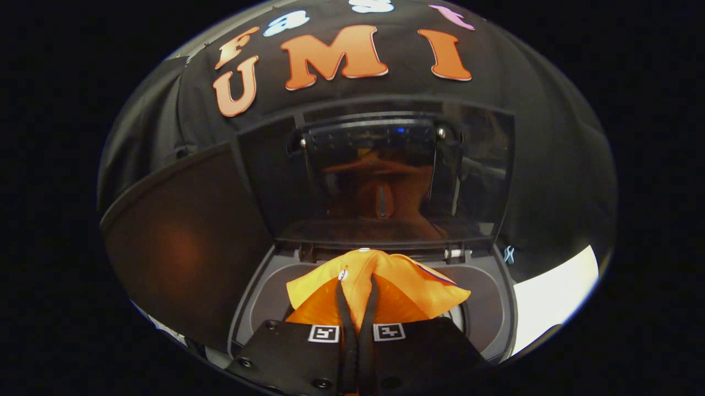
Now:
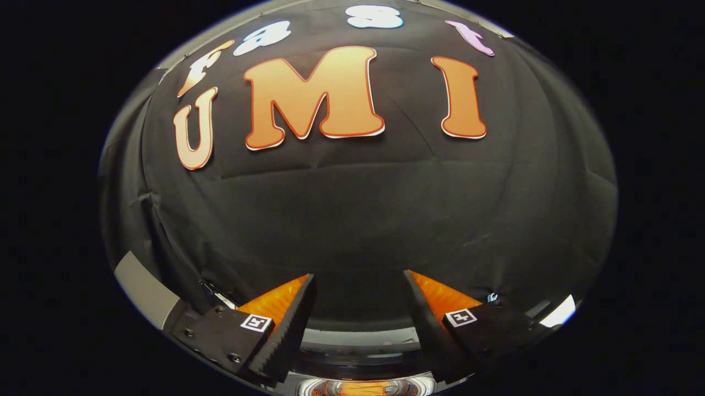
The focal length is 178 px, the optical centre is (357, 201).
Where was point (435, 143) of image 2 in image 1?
[428, 81]
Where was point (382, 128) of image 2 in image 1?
[386, 70]
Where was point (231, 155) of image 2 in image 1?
[273, 96]
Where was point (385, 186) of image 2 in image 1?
[393, 108]
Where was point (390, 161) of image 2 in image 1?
[394, 91]
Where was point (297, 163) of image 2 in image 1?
[326, 95]
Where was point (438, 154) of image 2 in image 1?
[430, 88]
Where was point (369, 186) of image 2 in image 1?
[380, 108]
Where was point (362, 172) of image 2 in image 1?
[375, 99]
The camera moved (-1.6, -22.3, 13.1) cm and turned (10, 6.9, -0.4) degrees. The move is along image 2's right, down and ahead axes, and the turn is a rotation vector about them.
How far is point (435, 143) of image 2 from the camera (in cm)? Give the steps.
Match in image 1: (428, 81)
Lens distortion: too large to triangulate
Depth by eye ≈ 41.6 cm
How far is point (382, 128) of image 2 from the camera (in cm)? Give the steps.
Match in image 1: (386, 70)
Lens distortion: too large to triangulate
Depth by eye ≈ 40.2 cm
